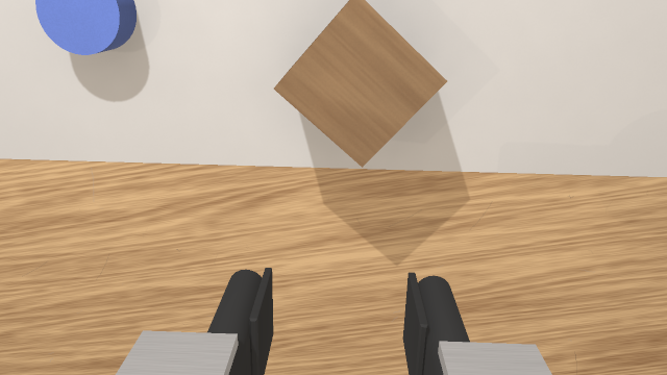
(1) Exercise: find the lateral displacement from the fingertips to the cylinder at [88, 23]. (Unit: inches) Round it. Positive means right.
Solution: -5
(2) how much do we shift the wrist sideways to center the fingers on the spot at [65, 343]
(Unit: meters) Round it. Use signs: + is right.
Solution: -0.18
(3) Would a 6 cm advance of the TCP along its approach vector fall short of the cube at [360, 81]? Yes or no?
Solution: yes
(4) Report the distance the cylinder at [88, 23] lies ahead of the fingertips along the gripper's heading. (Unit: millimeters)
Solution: 139
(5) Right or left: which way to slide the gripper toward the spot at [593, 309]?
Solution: right
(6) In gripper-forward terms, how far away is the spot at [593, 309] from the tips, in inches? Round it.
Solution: 6
